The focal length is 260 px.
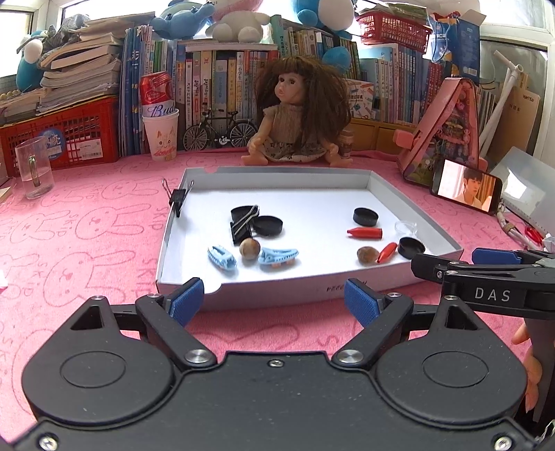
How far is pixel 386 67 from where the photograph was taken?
53.5 centimetres

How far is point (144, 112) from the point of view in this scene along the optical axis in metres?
0.426

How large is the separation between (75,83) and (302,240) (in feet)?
1.810

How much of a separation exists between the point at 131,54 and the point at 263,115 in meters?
0.326

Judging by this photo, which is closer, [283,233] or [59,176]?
[283,233]

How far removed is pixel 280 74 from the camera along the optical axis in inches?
17.59

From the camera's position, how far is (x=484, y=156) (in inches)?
23.52

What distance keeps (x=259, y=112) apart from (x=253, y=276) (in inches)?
16.08

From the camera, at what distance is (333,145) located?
0.466 metres

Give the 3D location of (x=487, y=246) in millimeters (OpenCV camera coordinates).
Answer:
(324, 42, 298)

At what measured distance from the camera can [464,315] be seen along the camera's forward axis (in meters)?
0.072

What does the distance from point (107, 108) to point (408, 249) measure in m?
0.586

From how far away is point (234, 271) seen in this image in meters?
0.229

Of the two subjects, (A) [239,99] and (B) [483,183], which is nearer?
(B) [483,183]

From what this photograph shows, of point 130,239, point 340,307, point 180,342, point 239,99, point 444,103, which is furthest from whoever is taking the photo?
point 239,99

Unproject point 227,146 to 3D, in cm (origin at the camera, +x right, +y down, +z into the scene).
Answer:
(-10.9, -16.2, 55.5)

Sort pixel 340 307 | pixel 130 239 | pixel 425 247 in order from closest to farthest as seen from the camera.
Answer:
pixel 340 307 < pixel 130 239 < pixel 425 247

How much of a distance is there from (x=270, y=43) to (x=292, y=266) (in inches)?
21.19

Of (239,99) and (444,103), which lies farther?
(239,99)

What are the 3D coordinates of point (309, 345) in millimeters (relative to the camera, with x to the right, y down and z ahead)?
(24, 91, 170)

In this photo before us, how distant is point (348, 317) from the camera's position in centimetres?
19.4

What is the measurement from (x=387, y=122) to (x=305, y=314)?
59.3cm

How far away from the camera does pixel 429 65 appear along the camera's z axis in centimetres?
55.8
